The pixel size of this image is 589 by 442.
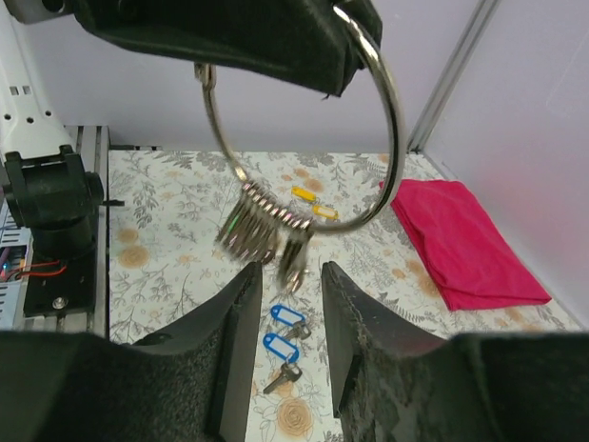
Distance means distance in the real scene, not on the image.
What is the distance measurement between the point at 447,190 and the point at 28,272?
73.7 centimetres

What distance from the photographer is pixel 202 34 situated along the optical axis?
10.4 centimetres

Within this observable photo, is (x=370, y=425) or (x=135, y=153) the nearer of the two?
(x=370, y=425)

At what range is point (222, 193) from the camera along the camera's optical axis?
63.8 centimetres

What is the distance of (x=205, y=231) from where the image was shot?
56.7 cm

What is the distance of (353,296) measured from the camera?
0.104 metres

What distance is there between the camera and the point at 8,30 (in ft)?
1.156

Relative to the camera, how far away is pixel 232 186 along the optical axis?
0.660 m

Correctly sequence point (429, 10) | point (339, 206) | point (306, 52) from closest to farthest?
point (306, 52) < point (339, 206) < point (429, 10)

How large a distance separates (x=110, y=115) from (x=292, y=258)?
692 millimetres

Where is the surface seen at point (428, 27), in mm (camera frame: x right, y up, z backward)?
(275, 397, -760)

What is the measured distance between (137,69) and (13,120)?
1.090 feet

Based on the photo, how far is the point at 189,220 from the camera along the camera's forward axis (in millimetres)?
574

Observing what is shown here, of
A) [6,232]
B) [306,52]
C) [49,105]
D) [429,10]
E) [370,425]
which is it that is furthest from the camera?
[429,10]

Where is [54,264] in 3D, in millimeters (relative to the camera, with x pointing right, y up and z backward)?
(-293, -53, -450)

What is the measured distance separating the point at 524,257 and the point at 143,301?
0.687 meters

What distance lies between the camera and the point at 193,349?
6.4 centimetres

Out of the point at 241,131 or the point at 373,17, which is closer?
the point at 373,17

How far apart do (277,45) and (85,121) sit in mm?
715

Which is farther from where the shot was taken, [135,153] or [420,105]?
[420,105]

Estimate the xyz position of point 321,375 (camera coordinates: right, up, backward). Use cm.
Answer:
(3.2, -18.4, -44.1)

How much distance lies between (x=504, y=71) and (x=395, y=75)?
0.215m

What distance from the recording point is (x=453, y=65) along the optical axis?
82.9 centimetres
